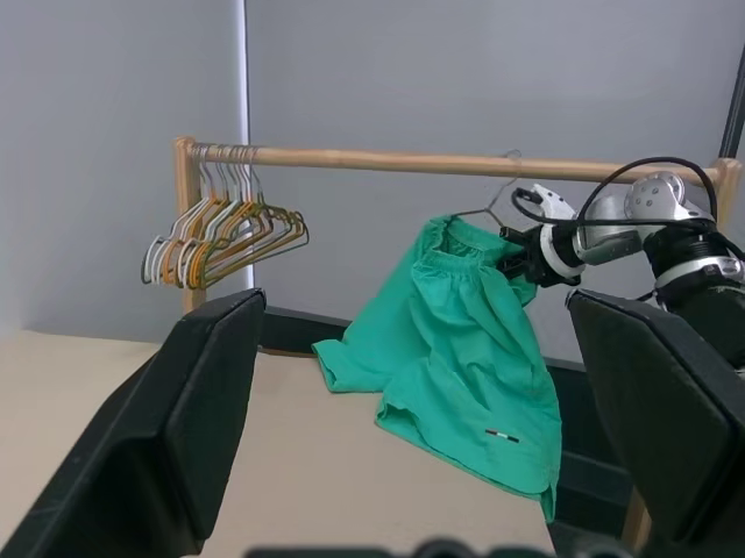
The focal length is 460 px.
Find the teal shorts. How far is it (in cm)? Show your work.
Position in the image: (466, 337)
Edges: (423, 449), (522, 275)
Size in pixels = sqrt((522 - 423)^2 + (449 - 275)^2) = 200 px
True size ≈ 24.1 cm
Distance = focal length * true size / size in pixels = 460 * 24.1 / 200 = 55.4 cm
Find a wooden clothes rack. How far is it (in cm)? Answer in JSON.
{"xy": [406, 161], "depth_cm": 59.3}
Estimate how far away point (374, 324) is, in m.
0.712
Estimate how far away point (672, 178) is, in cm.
41.8
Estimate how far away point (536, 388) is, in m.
0.540
